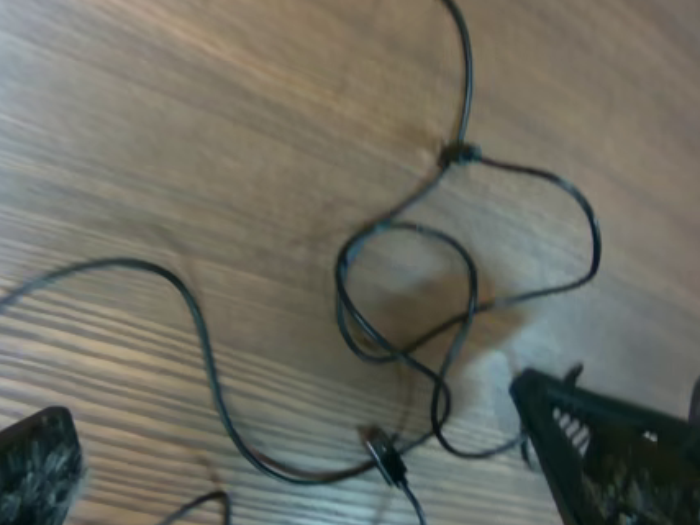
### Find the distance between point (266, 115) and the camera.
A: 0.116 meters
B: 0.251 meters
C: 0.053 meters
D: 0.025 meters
B

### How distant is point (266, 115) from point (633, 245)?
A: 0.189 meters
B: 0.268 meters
B

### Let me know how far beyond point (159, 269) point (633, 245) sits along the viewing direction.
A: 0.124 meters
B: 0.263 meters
A

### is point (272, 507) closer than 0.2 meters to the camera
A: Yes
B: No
B

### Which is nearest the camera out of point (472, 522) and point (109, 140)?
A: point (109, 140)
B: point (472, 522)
A

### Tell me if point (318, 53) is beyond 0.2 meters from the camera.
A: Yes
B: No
A

